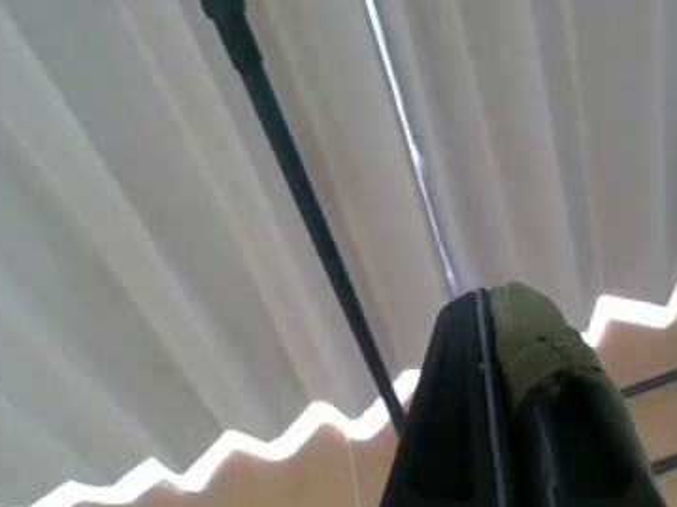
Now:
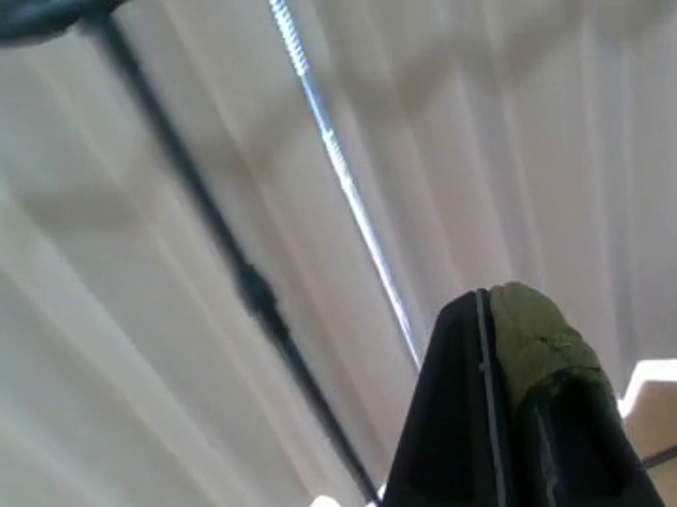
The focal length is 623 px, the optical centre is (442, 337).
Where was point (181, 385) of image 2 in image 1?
[158, 226]
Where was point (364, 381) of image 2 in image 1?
[370, 250]
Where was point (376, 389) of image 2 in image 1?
[383, 261]
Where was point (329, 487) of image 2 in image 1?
[329, 389]
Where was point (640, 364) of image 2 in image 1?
out of view
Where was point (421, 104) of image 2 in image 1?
out of view
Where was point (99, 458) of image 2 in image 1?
[65, 315]
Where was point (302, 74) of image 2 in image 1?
out of view
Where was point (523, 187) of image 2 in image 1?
[565, 2]
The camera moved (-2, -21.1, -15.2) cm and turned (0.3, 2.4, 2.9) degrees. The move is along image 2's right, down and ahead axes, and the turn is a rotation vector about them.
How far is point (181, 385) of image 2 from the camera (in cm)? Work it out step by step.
Same point in image 1: (158, 226)
Lens distortion: small
Without the rotation = (158, 226) rotated by (-0.3, -2.4, -2.9) degrees = (121, 243)
Disparity in y = 243 - 385 = -142 px
Pixels from centre = 243 - 337 = -94 px
Depth = (focal length · move down - pixels from centre · move ahead) / disparity = (623 · (-21.1) - (-94) · (-15.2)) / (-142) = (-13145.3 - 1428.8) / (-142) = -14574.1 / (-142) = 102.6 cm
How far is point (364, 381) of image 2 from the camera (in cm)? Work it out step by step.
Same point in image 1: (370, 250)
Lens distortion: small
Without the rotation = (370, 250) rotated by (-0.3, -2.4, -2.9) degrees = (339, 257)
Disparity in y = 257 - 381 = -124 px
Pixels from centre = 257 - 337 = -80 px
Depth = (focal length · move down - pixels from centre · move ahead) / disparity = (623 · (-21.1) - (-80) · (-15.2)) / (-124) = (-13145.3 - 1216) / (-124) = -14361.3 / (-124) = 115.8 cm
